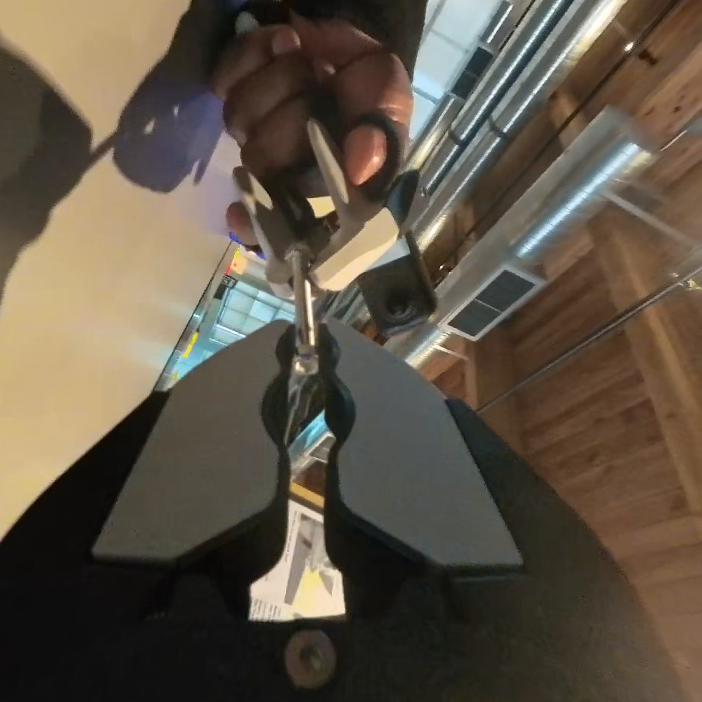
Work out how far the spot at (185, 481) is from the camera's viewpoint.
around 0.071 meters

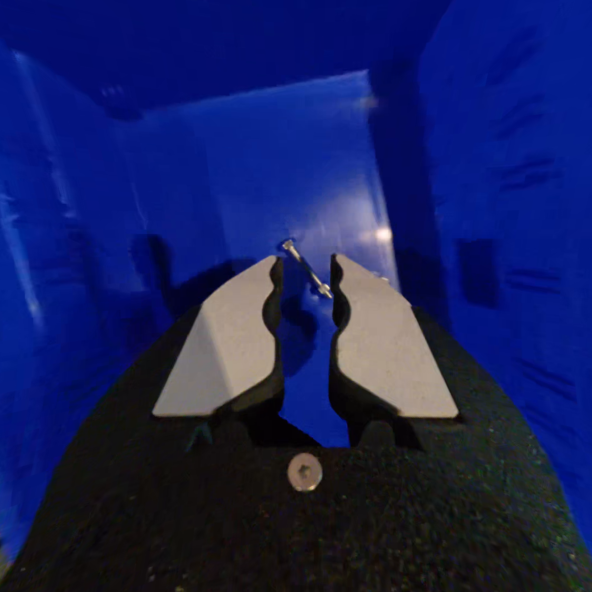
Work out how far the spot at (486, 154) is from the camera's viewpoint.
around 0.126 meters

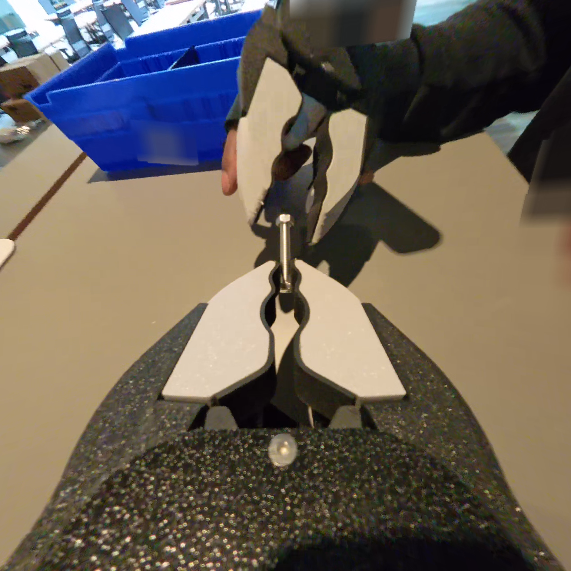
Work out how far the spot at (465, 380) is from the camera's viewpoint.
around 0.152 meters

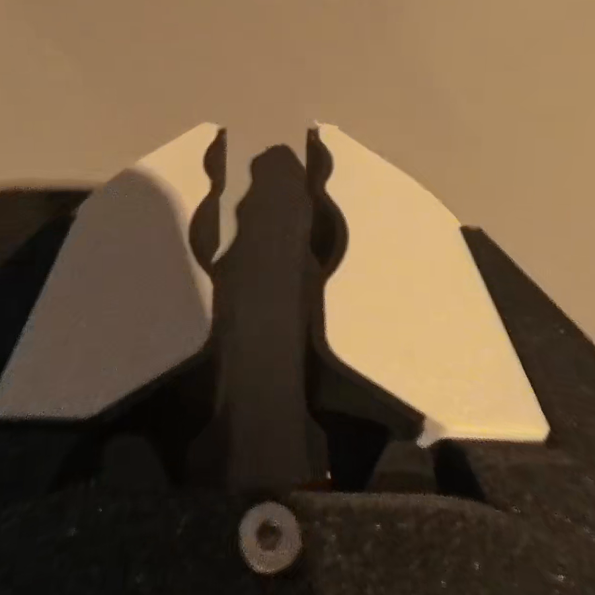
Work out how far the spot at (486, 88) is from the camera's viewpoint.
around 0.182 meters

